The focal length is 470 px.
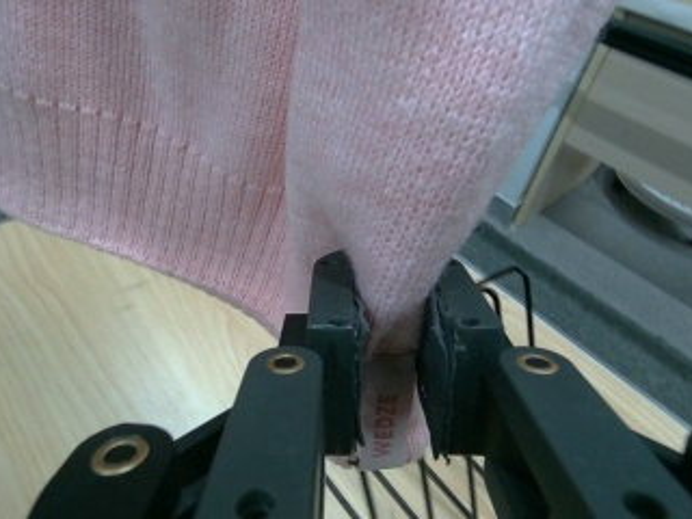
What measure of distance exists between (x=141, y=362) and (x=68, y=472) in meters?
0.352

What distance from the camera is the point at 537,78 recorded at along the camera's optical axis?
7.0 cm

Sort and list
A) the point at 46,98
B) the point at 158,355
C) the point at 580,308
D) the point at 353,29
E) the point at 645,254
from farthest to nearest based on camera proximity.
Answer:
1. the point at 645,254
2. the point at 580,308
3. the point at 158,355
4. the point at 46,98
5. the point at 353,29

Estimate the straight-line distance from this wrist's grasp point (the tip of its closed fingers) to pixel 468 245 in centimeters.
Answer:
136.7

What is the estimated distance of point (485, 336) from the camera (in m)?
0.077

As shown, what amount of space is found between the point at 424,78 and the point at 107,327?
395 millimetres

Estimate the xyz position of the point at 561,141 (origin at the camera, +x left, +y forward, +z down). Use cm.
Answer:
(-60.3, 131.3, -33.1)

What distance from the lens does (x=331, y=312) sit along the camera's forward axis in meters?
0.082

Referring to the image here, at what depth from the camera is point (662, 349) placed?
1.223 m

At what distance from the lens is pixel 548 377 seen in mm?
67

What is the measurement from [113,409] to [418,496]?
0.749 ft

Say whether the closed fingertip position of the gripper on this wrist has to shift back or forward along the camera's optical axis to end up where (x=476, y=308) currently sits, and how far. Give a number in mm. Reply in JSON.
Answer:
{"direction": "back", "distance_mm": 29}

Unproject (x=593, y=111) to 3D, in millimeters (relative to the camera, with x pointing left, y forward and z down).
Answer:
(-648, 1223, -388)

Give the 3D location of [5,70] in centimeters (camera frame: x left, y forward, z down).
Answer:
(8.8, 12.1, -4.9)

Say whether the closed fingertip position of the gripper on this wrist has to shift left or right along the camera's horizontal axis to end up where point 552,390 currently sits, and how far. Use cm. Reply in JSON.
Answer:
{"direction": "right", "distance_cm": 2.0}

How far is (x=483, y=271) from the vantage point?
1.355 metres

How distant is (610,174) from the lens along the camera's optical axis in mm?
1827

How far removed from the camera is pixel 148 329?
39.6 cm

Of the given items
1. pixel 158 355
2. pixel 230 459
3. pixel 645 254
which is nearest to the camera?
pixel 230 459

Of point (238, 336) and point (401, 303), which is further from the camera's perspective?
point (238, 336)

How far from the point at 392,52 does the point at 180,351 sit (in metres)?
0.360

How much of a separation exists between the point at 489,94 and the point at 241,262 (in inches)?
4.36

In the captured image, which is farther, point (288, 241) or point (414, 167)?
point (288, 241)

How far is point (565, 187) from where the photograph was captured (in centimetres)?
164.2

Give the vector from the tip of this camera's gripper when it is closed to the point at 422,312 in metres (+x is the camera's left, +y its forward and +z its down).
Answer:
(-0.007, -0.019, 0.004)

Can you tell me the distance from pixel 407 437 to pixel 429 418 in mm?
33

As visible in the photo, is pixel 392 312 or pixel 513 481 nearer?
pixel 513 481
